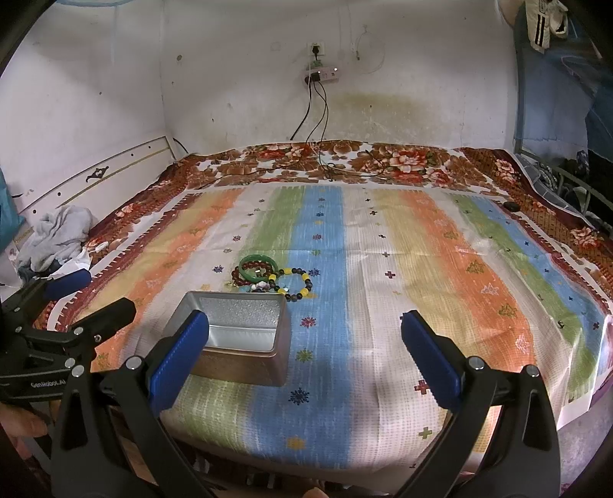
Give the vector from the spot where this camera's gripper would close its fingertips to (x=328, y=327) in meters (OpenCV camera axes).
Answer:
(0.029, 0.074, 0.184)

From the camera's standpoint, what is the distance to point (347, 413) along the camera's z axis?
0.205m

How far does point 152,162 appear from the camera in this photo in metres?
1.052

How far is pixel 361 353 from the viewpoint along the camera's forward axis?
271 mm

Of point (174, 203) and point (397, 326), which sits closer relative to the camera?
point (397, 326)

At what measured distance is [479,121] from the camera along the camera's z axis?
894 mm

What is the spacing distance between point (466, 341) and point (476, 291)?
0.122 meters

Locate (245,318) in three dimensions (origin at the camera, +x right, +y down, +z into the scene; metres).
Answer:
(-0.085, 0.098, 0.310)

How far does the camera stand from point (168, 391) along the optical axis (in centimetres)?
6.2

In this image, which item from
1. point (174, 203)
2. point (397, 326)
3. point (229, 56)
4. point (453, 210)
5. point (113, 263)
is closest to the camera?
point (397, 326)

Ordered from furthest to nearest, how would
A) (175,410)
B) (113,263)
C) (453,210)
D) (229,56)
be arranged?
(229,56), (453,210), (113,263), (175,410)

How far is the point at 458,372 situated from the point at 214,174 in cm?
112.4

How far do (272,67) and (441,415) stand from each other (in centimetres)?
139.7

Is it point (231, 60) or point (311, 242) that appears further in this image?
point (231, 60)

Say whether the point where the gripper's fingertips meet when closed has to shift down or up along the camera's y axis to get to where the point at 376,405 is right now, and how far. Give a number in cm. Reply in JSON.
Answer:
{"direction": "down", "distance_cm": 13.7}

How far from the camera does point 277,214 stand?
63.0 centimetres

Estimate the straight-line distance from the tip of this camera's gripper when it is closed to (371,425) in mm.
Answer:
179

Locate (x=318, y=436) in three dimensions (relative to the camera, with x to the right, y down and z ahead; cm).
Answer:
(1.3, 20.0, 18.9)

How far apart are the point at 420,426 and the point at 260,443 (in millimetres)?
177

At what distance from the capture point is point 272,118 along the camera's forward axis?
111.1 cm

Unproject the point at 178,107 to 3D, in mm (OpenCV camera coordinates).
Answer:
(-785, -860, 1100)

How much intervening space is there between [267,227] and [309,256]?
0.162 m

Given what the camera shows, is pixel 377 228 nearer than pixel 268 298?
No

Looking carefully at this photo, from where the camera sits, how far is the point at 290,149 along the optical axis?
1.133 m

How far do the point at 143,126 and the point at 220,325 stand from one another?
4.304ft

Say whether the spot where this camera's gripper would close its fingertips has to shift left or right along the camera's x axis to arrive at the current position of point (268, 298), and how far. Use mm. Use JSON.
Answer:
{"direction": "left", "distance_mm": 49}

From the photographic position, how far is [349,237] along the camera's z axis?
1.676ft
